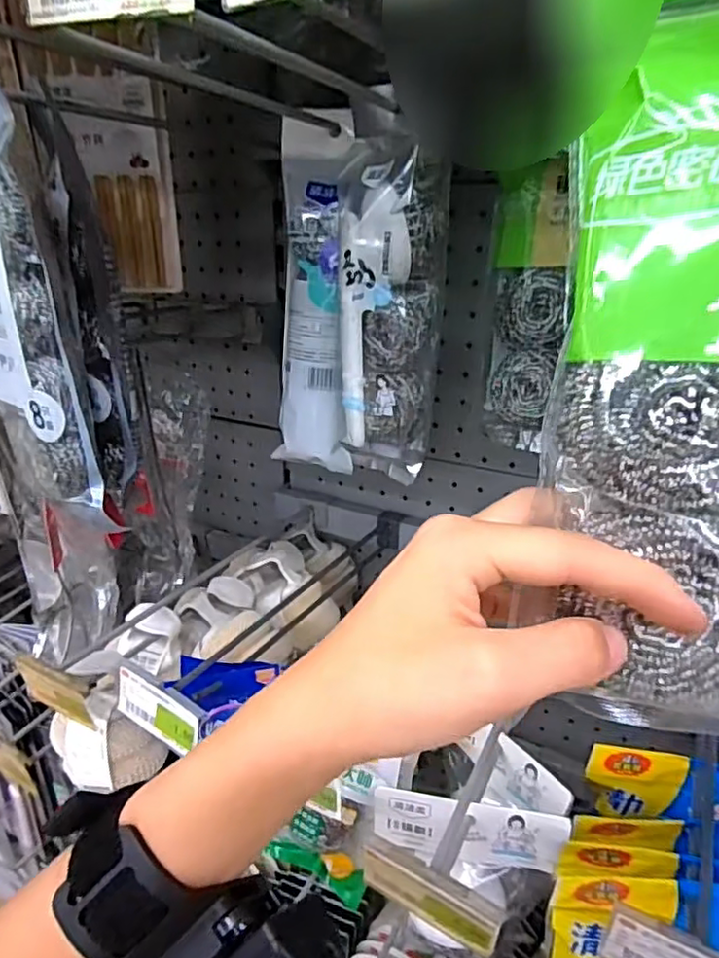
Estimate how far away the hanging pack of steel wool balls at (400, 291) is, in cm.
47.0
